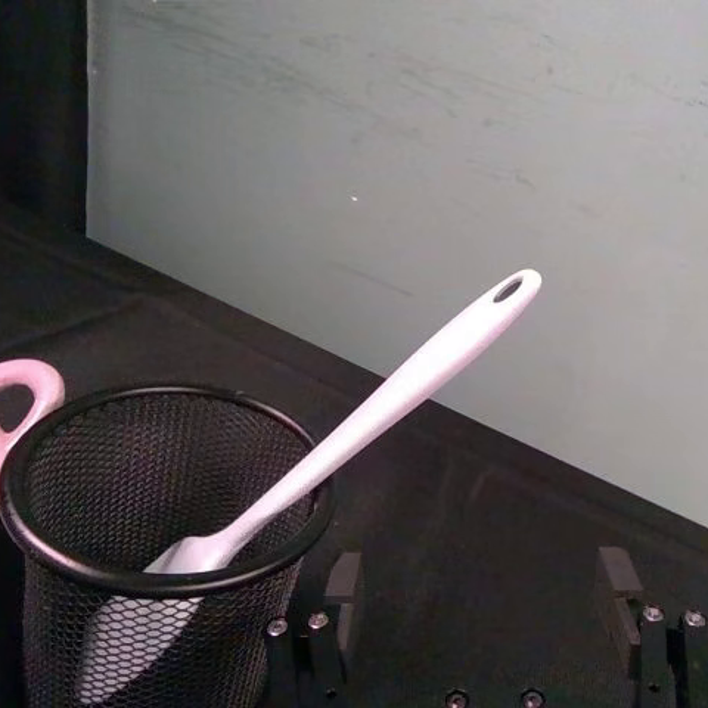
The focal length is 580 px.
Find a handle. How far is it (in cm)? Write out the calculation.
Location: (491, 313)
Endpoints: (228, 543), (537, 274)
Size in the image = sqrt((537 - 228)^2 + (543 - 274)^2) = 410 px
True size ≈ 12.9 cm
Depth = focal length * true size / size in the image = 580 * 12.9 / 410 = 18.2 cm
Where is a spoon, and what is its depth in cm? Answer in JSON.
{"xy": [127, 633], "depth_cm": 14.4}
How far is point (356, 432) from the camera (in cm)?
17.8
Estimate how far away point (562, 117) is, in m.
0.62
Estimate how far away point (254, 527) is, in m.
0.19
